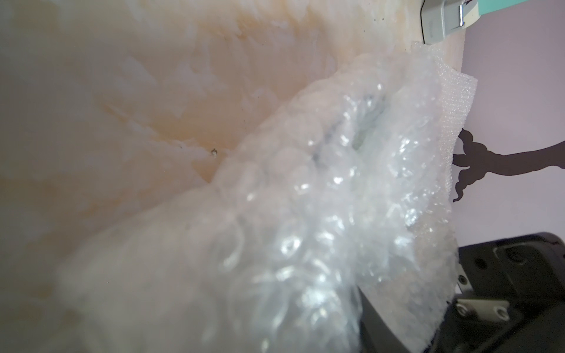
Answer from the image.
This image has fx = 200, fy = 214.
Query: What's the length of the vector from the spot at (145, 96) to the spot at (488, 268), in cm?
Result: Roughly 20.4 centimetres in a straight line.
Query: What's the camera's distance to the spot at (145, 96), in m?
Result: Around 0.075 metres.
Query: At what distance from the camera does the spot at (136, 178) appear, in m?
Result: That's 0.076 metres.
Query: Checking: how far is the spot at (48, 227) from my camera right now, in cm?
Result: I'd say 6.2 centimetres.
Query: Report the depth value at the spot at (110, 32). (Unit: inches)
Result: The spot at (110, 32) sits about 2.6 inches away.
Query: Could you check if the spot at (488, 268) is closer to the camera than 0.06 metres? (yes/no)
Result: No
